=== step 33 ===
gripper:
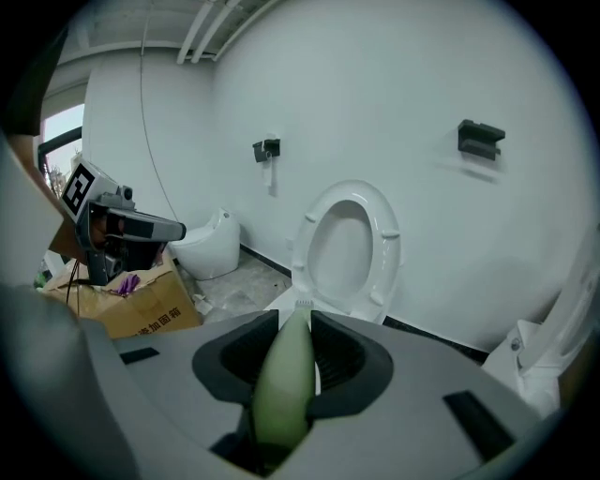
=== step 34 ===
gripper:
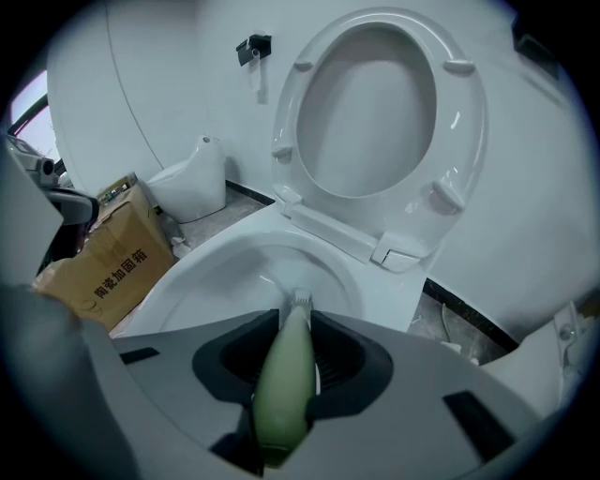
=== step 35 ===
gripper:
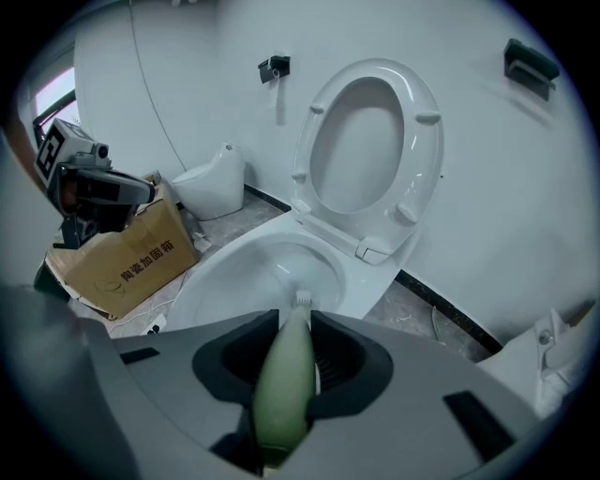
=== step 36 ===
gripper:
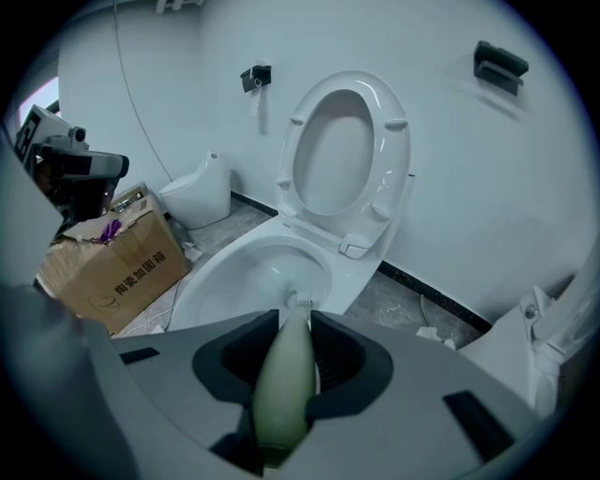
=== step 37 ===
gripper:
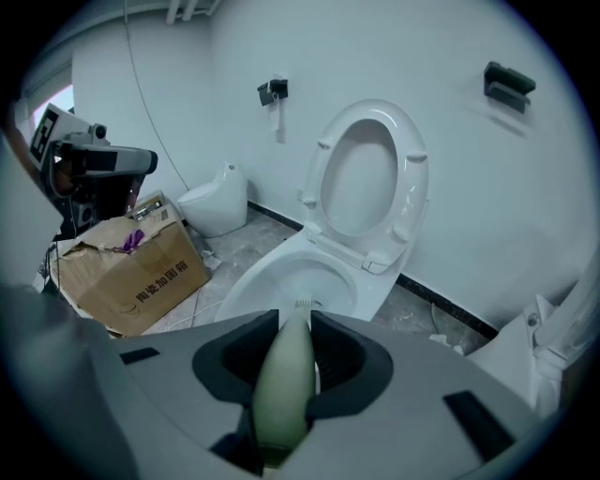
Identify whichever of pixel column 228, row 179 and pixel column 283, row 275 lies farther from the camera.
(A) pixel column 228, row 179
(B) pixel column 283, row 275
A
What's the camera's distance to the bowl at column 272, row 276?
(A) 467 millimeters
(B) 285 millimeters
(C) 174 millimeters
A
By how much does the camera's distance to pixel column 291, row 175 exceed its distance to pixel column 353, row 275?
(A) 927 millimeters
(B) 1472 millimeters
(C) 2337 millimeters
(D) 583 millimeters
D
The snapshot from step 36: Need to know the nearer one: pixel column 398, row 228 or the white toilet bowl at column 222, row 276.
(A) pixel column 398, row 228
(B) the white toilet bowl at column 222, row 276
B
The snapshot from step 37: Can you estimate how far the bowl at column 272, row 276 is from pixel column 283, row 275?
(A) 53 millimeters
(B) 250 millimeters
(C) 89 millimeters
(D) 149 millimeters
A
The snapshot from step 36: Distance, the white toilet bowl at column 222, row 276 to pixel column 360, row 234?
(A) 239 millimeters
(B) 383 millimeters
B
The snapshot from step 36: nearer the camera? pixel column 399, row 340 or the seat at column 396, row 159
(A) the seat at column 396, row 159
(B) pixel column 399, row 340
B
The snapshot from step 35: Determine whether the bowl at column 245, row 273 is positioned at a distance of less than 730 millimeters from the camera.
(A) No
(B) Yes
B
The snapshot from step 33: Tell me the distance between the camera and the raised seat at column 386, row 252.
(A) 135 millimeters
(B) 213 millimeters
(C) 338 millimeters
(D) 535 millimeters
C
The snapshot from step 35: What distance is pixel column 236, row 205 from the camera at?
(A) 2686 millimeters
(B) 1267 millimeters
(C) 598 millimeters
B
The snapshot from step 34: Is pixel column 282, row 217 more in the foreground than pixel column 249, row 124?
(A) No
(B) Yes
B
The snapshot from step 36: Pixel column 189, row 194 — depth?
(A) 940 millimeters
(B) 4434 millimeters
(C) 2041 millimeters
A
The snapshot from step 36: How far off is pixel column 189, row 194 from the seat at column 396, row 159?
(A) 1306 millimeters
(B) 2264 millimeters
A
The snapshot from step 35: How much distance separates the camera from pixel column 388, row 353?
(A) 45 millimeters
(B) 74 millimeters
A
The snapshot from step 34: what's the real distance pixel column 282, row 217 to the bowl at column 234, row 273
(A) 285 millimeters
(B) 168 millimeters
B
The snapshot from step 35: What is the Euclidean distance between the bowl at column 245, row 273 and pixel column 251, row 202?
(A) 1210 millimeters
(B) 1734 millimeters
A
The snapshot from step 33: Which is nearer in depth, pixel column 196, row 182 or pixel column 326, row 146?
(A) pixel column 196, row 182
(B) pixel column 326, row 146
B
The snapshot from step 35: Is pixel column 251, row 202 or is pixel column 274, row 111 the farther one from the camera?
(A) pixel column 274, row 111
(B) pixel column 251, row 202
B
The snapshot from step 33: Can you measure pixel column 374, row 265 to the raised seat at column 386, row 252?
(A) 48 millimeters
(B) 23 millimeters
A
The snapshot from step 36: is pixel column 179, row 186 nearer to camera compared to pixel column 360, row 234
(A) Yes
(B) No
B
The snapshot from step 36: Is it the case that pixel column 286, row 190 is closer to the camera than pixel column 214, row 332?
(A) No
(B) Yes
A
